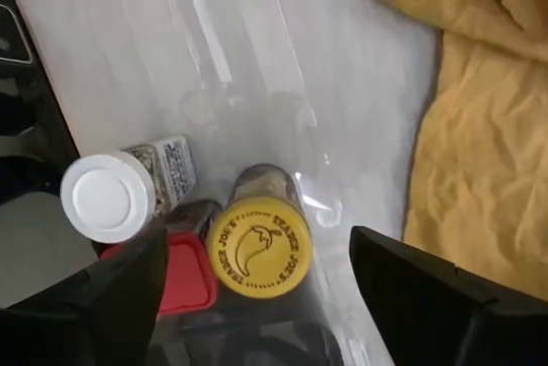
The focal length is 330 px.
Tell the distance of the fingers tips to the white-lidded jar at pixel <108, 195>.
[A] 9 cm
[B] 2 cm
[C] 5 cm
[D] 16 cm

[A] 9 cm

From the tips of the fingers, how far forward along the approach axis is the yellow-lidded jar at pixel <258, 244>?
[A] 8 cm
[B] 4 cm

[B] 4 cm

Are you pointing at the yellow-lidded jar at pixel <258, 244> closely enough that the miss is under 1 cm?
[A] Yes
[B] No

[B] No

